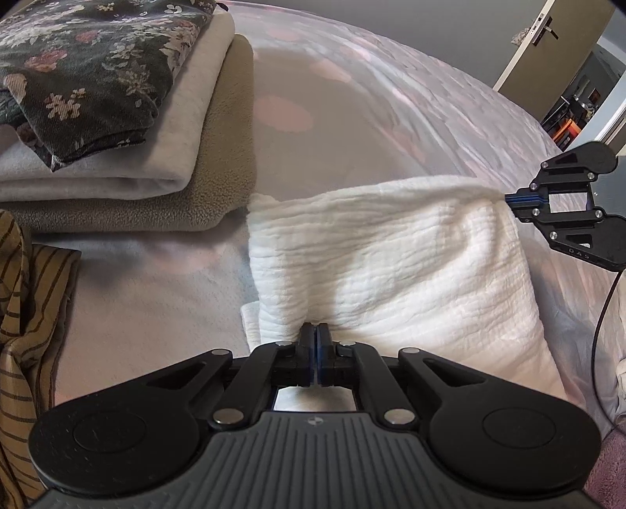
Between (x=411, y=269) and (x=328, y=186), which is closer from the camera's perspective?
(x=411, y=269)

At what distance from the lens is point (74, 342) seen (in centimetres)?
12.8

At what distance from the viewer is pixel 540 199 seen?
0.196 m

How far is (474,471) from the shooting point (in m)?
0.037

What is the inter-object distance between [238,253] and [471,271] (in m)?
0.149

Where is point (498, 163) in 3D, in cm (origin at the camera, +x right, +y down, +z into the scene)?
(32.1, -16.8, 41.2)

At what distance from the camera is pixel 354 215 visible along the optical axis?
14.3 centimetres

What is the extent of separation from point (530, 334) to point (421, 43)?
1.727 meters

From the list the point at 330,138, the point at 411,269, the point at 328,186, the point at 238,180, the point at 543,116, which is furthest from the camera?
the point at 543,116

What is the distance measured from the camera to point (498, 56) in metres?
1.161

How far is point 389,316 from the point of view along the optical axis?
15.2cm

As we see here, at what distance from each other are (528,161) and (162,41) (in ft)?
2.264

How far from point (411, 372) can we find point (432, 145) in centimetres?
35.7

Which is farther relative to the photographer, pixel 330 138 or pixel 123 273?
pixel 330 138

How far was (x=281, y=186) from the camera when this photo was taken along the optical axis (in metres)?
0.228

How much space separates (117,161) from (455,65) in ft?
6.164

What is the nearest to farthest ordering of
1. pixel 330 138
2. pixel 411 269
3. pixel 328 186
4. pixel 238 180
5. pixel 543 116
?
pixel 411 269 < pixel 238 180 < pixel 328 186 < pixel 330 138 < pixel 543 116

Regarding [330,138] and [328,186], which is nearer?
[328,186]

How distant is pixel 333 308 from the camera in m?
0.146

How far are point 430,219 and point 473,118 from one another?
0.527 meters

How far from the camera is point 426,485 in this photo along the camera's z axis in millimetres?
37

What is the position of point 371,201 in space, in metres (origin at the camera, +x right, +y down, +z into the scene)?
(0.029, -0.030, 0.143)

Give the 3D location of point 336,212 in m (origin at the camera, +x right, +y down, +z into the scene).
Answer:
(0.011, -0.023, 0.140)
